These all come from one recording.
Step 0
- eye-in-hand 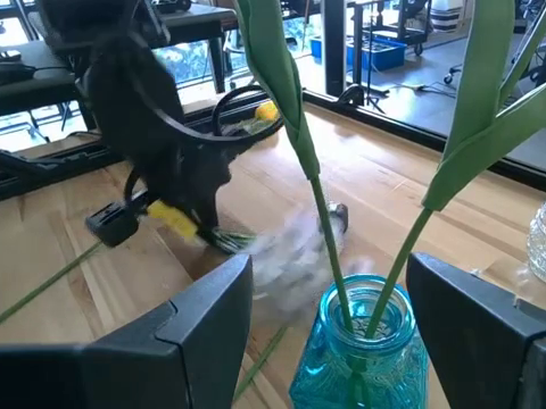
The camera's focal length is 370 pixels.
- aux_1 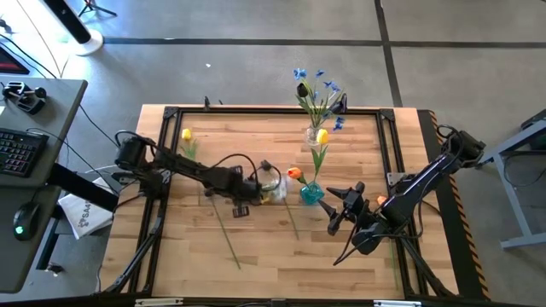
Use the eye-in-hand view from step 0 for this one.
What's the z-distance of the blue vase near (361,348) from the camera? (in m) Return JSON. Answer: {"value_m": 0.160}
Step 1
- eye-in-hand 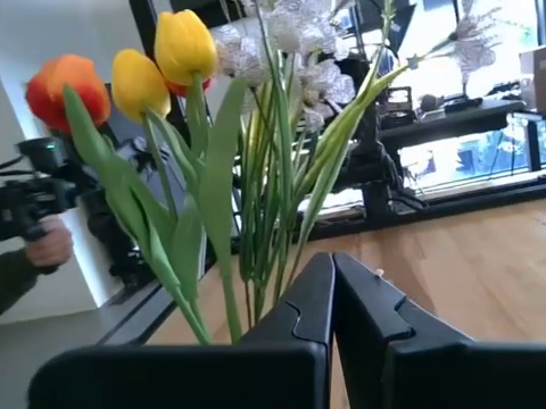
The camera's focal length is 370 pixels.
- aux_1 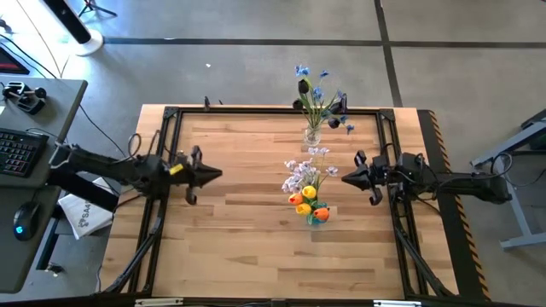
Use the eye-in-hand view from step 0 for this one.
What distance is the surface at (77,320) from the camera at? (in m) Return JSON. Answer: {"value_m": 0.357}
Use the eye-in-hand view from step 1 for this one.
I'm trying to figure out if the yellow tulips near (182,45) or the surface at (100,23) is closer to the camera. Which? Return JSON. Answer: {"value": "yellow tulips near (182,45)"}
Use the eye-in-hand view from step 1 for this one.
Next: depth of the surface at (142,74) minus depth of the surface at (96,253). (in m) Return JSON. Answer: {"value_m": -3.105}
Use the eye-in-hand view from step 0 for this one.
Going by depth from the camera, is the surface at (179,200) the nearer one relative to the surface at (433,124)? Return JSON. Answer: {"value": true}
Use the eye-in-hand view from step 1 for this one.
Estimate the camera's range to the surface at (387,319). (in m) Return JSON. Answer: {"value_m": 0.065}
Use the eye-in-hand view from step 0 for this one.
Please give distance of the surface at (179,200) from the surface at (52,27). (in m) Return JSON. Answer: {"value_m": 0.162}
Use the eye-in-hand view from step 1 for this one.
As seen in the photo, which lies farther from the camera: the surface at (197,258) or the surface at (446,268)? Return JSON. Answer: {"value": "surface at (446,268)"}
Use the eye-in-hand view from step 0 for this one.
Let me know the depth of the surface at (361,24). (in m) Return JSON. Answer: {"value_m": 3.337}
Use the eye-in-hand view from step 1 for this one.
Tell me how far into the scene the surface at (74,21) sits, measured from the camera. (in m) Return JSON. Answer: {"value_m": 2.539}
